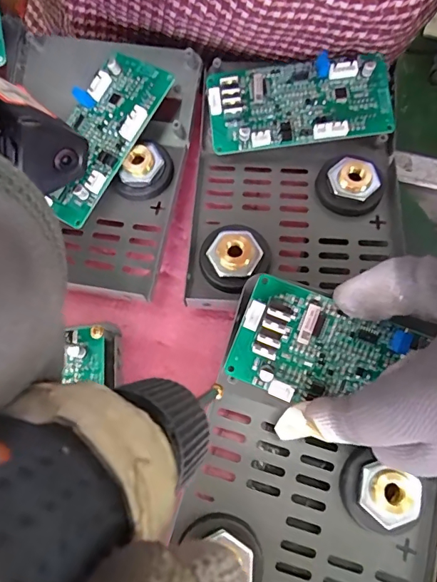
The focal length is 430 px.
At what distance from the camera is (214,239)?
0.768 ft

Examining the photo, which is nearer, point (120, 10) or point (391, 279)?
point (391, 279)

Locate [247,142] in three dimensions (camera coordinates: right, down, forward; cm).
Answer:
(1.7, -8.7, 25.1)

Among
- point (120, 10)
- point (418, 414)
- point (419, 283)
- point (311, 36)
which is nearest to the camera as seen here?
point (418, 414)

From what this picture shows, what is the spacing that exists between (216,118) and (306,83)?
58mm

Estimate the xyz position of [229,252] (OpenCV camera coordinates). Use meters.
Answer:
(0.006, -0.021, 0.229)

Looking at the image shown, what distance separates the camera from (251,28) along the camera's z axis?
0.234 meters

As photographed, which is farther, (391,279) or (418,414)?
(391,279)

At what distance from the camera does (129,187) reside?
0.252 metres

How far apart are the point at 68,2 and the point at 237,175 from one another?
0.539ft

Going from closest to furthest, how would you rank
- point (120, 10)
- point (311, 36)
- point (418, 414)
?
point (418, 414) < point (311, 36) < point (120, 10)

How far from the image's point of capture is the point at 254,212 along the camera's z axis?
25.1cm

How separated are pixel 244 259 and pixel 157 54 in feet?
0.493

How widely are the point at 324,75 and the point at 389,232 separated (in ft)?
0.329

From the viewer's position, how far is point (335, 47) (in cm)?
24.7

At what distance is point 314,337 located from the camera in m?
0.197

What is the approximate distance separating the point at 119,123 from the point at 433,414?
220 millimetres

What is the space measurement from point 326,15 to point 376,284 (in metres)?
0.145

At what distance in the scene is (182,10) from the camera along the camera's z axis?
240mm

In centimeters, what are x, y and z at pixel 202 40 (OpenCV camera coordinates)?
(-1.0, -15.9, 27.1)

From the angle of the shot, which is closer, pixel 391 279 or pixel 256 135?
pixel 391 279

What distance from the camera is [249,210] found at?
0.251 meters

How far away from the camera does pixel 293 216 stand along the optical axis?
249mm
